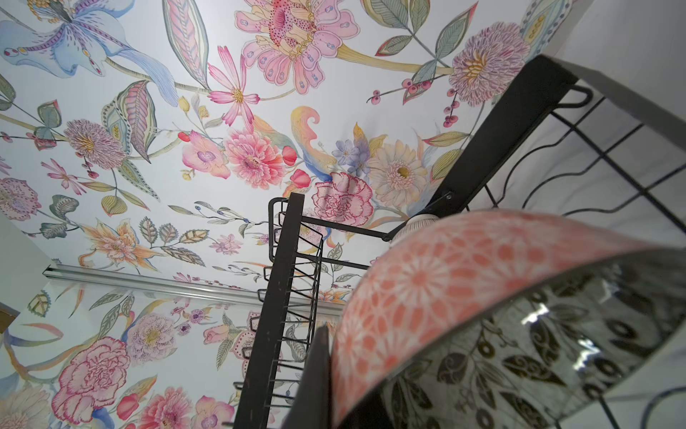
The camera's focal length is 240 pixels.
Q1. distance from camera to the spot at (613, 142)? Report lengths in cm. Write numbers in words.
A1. seventeen centimetres

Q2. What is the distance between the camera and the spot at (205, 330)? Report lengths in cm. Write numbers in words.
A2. seventy-one centimetres

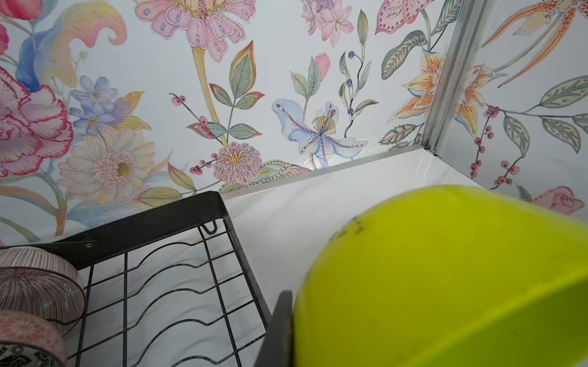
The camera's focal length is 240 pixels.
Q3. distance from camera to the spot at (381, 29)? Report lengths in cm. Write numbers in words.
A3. forty-one centimetres

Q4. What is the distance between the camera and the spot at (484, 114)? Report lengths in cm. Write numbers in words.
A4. forty-seven centimetres

